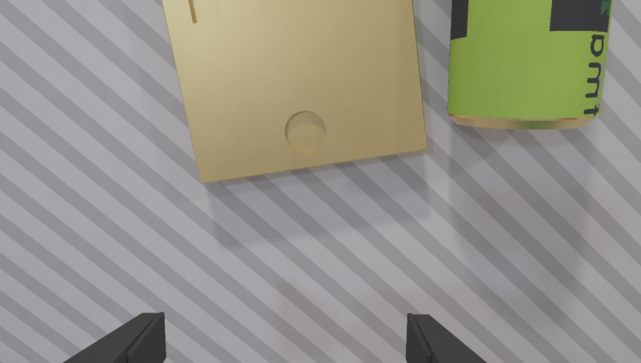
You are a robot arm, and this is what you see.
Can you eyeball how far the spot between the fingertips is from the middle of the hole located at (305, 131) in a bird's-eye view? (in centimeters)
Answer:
5.9
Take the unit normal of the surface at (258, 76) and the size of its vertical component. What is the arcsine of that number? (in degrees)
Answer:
90
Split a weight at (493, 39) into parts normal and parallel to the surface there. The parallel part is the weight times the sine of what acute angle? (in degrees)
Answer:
46
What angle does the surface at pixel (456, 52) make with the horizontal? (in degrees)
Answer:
84
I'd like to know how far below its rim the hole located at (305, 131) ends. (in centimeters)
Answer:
0.4
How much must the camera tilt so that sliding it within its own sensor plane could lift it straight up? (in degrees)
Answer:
77
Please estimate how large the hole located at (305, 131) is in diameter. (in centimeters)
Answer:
2.1
